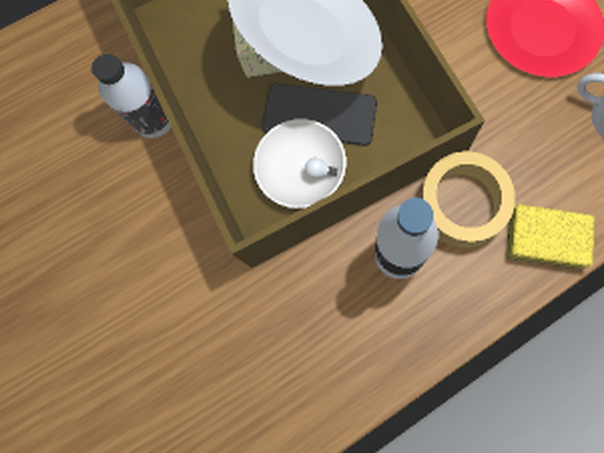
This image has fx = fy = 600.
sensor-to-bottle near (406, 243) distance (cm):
55.4
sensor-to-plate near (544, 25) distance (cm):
76.0
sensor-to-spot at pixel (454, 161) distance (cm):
69.4
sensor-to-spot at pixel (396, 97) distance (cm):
76.2
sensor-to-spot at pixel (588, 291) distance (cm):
138.2
